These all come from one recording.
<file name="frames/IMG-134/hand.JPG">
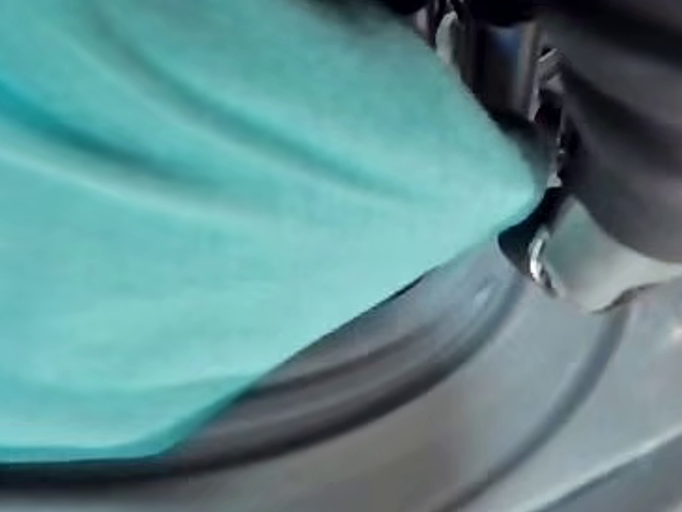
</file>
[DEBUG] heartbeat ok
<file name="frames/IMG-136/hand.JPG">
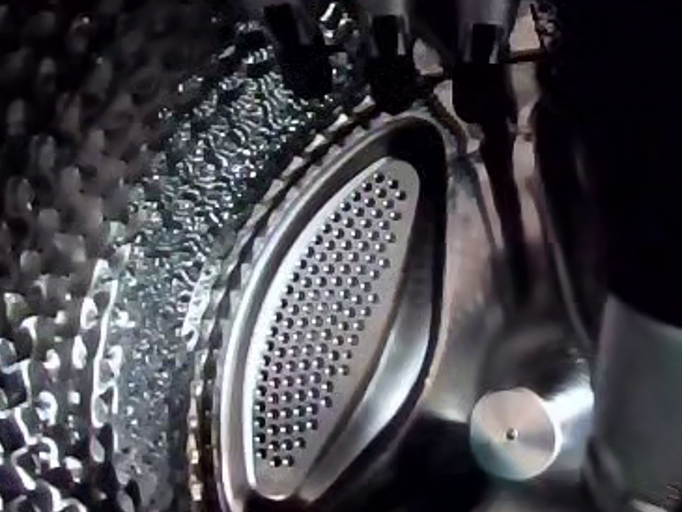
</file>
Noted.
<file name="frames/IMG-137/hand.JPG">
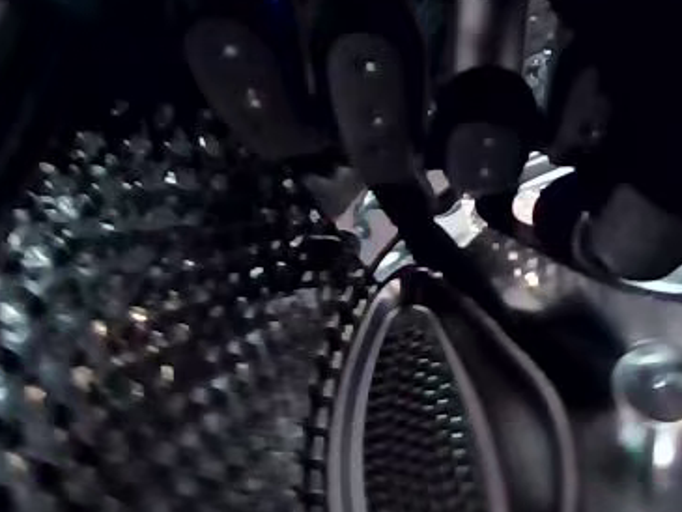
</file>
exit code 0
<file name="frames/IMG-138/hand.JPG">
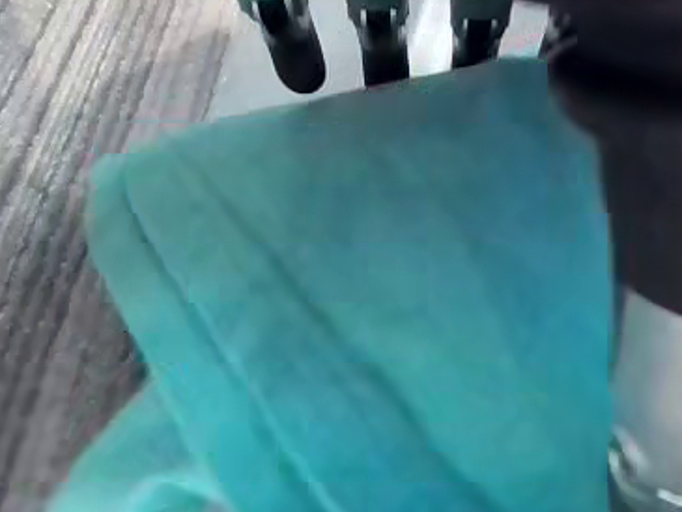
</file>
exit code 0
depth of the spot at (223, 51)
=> 0.324 meters.
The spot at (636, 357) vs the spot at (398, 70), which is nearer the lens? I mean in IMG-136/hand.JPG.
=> The spot at (636, 357).
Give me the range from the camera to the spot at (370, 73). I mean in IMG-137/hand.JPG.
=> 0.084 meters.
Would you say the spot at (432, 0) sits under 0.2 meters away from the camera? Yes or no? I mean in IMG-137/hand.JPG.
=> Yes.
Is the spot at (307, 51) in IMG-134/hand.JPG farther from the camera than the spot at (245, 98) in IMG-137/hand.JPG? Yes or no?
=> No.
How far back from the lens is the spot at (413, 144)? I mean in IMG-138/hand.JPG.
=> 0.145 meters.
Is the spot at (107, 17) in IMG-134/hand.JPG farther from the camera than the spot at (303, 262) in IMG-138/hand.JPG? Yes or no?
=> No.
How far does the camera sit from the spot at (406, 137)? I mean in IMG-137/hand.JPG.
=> 0.094 meters.
